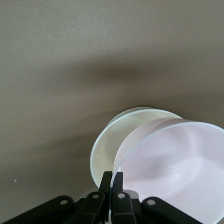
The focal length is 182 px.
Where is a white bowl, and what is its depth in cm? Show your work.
Location: (114, 139)
Edges: (89, 166), (157, 109)
Span in pixels = sqrt((157 - 89)^2 + (166 - 109)^2) = 89 px
Physical span ≈ 10.9 cm
Depth = focal length * physical span / span in pixels = 182 * 10.9 / 89 = 22.3 cm
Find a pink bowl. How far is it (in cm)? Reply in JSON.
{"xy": [183, 165], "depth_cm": 21.0}
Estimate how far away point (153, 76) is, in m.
0.210
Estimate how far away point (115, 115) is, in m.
0.223
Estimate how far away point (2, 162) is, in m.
0.226
